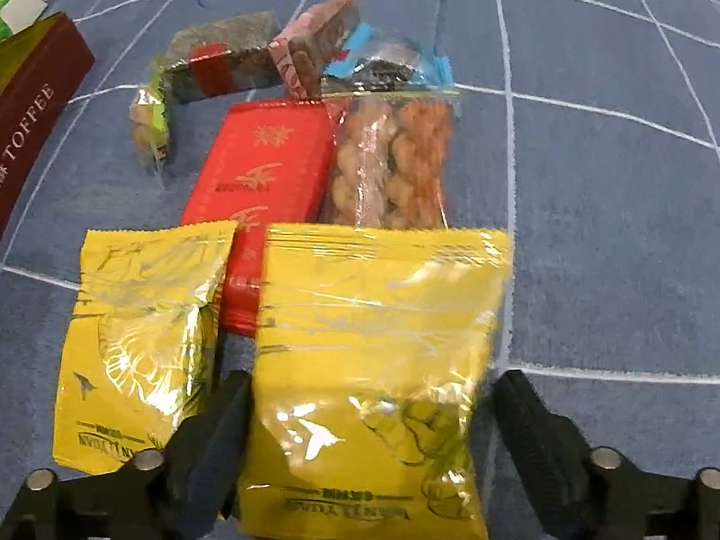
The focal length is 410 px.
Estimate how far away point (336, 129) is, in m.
0.15
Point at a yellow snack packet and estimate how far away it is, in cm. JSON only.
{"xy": [375, 323], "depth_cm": 11.1}
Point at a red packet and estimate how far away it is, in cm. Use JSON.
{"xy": [268, 165], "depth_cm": 14.9}
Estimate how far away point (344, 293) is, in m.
0.12
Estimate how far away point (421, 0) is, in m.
0.21
